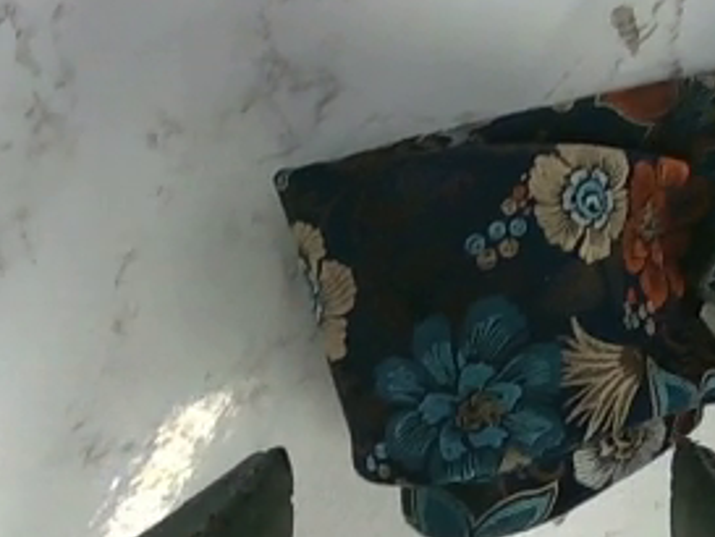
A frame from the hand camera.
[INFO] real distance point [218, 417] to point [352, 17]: 0.080 metres
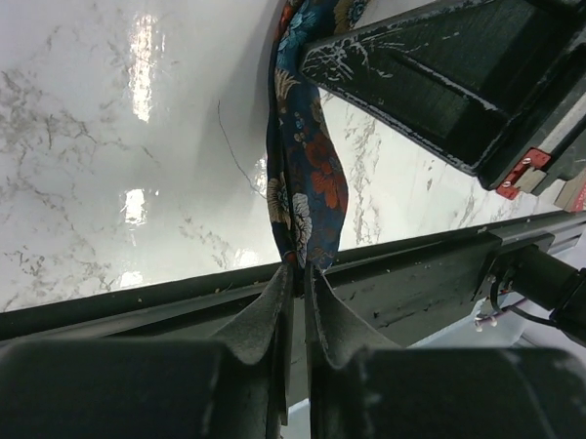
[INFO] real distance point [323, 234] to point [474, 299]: 0.384 metres
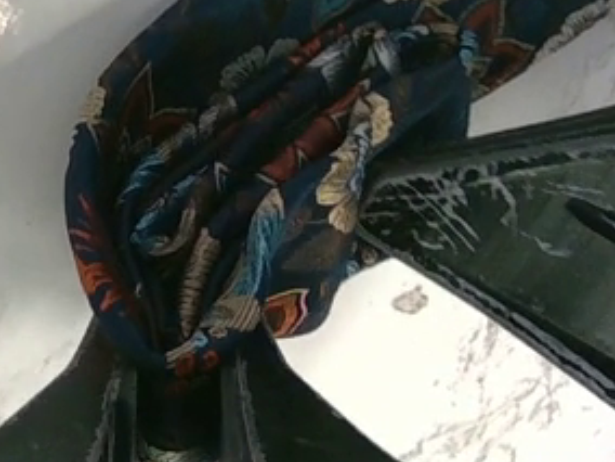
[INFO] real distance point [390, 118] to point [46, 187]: 0.060 metres
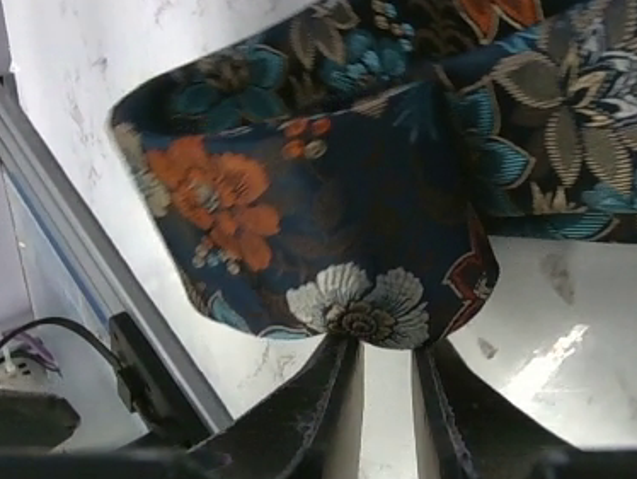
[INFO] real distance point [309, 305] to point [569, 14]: 0.066 metres
